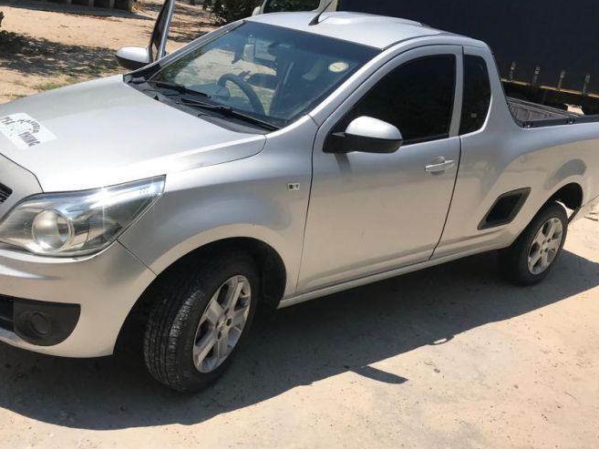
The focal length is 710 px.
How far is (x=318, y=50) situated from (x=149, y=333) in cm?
188

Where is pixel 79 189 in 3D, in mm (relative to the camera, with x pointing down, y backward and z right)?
(-142, -2904, -899)

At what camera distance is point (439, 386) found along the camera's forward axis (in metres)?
4.03

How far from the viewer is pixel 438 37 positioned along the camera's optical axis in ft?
14.2

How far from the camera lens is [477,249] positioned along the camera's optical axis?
16.2 ft

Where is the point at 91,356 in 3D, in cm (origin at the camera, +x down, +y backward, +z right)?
(57, -307, -89)

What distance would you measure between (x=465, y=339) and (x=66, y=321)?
2.67 meters

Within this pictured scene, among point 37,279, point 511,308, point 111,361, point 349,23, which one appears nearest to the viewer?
point 37,279

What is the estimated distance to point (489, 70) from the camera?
462 centimetres

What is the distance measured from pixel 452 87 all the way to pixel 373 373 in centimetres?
177

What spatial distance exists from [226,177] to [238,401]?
3.70 feet

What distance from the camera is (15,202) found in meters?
2.91

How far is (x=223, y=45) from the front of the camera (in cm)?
439

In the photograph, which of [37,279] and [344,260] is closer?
[37,279]

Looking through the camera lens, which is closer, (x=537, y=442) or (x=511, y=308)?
(x=537, y=442)

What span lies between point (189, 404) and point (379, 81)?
195 centimetres

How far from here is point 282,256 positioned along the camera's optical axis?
11.5 ft

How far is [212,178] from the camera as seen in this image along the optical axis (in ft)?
10.3

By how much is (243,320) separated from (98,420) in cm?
83

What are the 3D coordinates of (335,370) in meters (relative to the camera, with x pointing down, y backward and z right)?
(0.81, -3.97, 0.20)

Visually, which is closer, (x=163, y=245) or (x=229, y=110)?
(x=163, y=245)

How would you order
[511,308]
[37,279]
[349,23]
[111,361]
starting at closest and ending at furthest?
[37,279] < [111,361] < [349,23] < [511,308]

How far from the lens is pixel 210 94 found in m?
3.91
